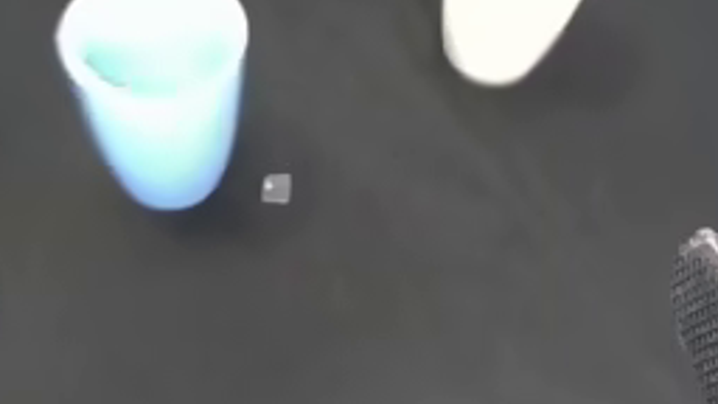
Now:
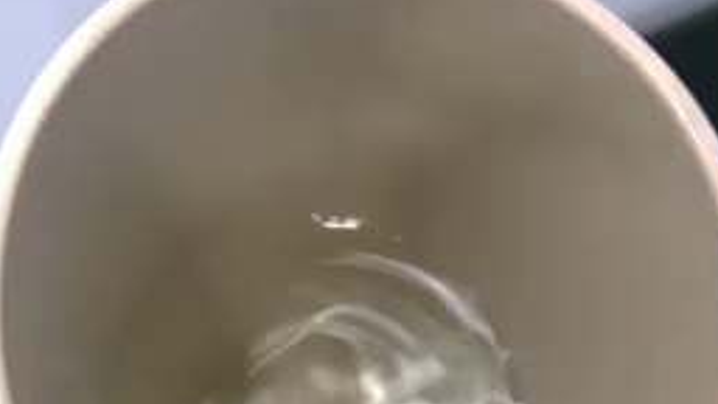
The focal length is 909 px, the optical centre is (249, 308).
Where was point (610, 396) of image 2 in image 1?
out of view
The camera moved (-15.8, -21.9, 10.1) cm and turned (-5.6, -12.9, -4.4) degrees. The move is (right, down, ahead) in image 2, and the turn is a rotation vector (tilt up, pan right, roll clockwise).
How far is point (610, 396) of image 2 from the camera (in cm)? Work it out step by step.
In image 1: out of view, so can't triangulate
Estimated depth ≈ 9.8 cm
